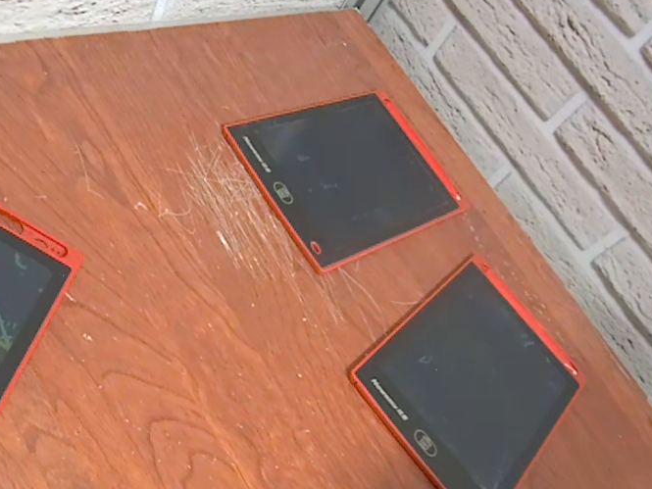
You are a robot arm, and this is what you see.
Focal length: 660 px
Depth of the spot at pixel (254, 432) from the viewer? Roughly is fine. 41 cm
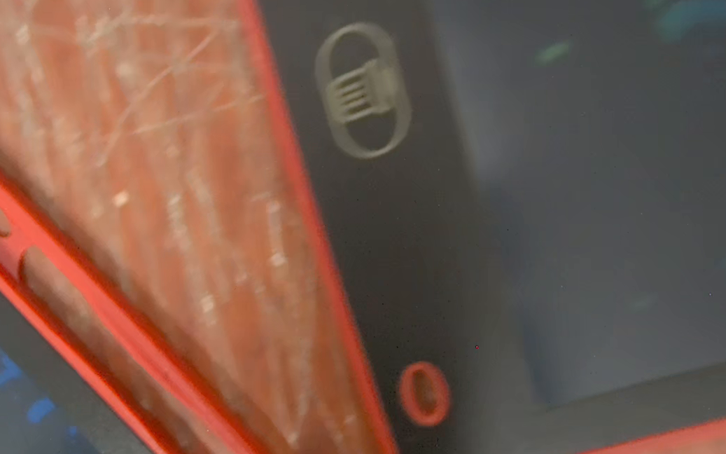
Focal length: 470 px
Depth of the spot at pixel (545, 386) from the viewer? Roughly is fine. 9 cm
